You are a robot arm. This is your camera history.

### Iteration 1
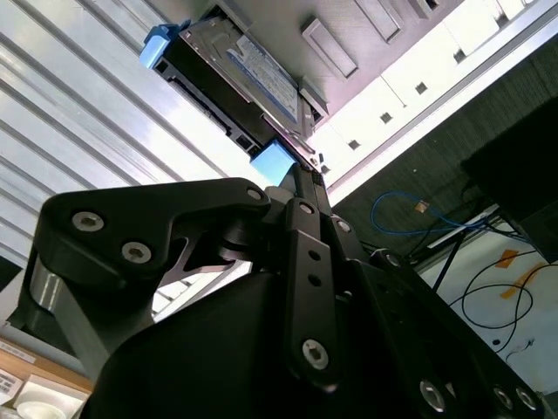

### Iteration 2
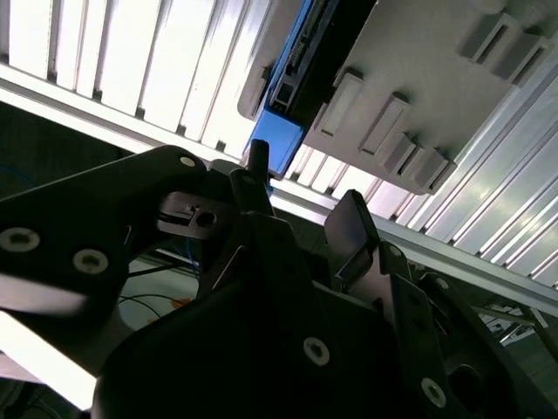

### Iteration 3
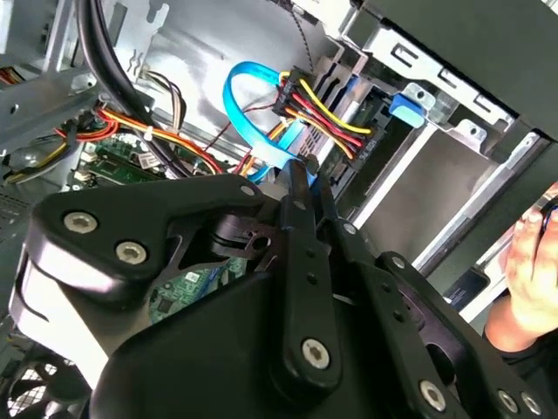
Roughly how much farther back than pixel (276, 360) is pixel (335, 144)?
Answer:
0.122 meters
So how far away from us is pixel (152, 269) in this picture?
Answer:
0.069 meters
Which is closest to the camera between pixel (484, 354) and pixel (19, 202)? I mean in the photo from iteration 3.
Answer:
pixel (484, 354)
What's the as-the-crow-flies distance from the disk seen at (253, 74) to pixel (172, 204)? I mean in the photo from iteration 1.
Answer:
0.141 meters
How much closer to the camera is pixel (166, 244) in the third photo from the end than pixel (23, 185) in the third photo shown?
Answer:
0.227 meters
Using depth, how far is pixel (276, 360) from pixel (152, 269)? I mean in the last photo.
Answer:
0.030 meters
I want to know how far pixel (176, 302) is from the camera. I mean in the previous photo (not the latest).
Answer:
1.476 meters
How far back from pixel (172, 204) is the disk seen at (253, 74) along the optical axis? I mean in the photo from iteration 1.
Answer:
0.116 meters
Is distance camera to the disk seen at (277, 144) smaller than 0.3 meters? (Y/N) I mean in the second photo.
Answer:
Y
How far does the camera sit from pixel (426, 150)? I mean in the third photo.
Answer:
0.267 meters
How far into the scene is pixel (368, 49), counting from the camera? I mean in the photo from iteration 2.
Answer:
0.277 meters
